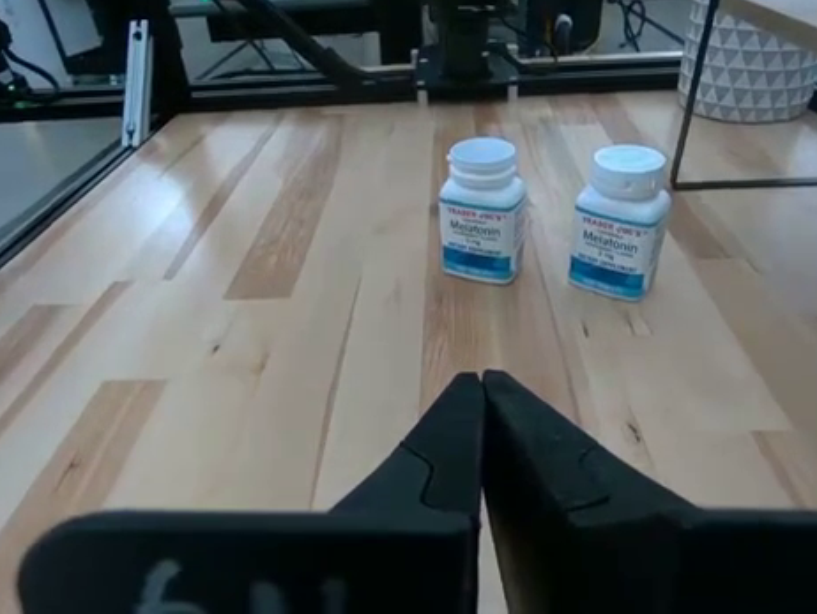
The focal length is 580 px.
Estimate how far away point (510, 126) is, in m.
0.61
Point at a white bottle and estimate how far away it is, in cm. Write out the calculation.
Position in the image: (625, 199)
Opposite edges: (603, 295), (635, 146)
Size in pixels = sqrt((635 - 603)**2 + (295 - 146)**2) = 152 px
True size ~ 8.9 cm
Distance = focal length * true size / size in pixels = 580 * 8.9 / 152 = 34.0 cm
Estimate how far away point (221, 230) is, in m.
0.45
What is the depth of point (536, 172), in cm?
51.0
